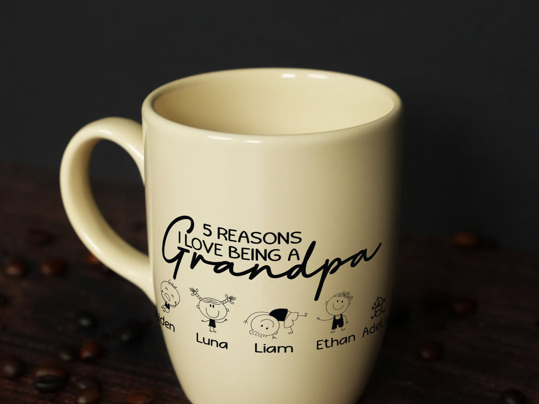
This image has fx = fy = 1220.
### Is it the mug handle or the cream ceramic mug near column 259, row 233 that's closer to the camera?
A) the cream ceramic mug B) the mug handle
A

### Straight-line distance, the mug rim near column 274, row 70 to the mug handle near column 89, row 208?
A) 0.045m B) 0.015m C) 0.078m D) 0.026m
C

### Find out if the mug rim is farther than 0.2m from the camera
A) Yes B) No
A

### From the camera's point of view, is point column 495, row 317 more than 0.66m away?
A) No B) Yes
A

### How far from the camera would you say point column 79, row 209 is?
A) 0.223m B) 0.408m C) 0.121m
B

